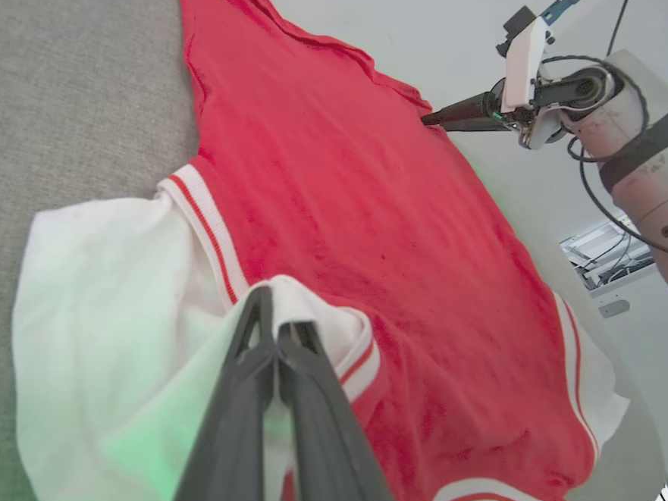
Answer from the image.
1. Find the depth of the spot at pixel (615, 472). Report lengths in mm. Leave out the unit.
346
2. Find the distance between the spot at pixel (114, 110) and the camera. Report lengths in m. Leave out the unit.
0.151
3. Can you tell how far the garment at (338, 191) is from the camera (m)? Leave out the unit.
0.227
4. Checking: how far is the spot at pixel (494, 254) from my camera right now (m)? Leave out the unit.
0.345
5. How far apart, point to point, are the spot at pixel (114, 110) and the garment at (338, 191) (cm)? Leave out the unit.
12.7
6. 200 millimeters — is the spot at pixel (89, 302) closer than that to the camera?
Yes
